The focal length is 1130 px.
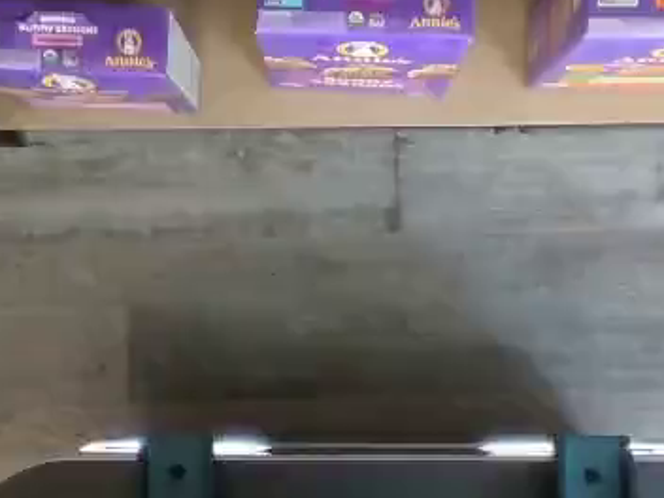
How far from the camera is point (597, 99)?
94.1 cm

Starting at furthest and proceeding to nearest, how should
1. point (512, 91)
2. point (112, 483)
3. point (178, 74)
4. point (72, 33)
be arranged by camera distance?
point (512, 91), point (178, 74), point (72, 33), point (112, 483)

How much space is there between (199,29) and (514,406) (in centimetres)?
42.8

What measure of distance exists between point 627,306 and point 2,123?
0.564 meters

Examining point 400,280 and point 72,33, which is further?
point 400,280

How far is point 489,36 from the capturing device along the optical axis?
0.949 metres

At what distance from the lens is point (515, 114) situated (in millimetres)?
948

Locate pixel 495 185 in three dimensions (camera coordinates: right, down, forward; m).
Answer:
(0.145, -0.056, 1.019)

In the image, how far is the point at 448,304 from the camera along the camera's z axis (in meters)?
1.016

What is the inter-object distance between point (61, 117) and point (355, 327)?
0.313m

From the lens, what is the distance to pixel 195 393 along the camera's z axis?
1016mm

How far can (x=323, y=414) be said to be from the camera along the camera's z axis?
1.014 meters

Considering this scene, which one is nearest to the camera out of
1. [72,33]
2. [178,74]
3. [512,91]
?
[72,33]

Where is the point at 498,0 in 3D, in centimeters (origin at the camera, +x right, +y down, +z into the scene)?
(13.7, -20.3, 94.9)

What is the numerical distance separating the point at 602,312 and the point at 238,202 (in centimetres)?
33.8

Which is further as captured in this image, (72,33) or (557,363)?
(557,363)

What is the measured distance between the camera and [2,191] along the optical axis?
3.353 ft

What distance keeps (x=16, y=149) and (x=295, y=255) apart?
269 millimetres

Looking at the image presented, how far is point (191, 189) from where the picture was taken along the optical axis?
1.020 m

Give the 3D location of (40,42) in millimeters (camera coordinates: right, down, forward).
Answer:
(-188, -133, 736)

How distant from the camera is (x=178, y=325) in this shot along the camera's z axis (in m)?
1.017

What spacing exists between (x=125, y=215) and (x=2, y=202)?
111 millimetres

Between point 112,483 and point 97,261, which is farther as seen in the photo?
point 97,261
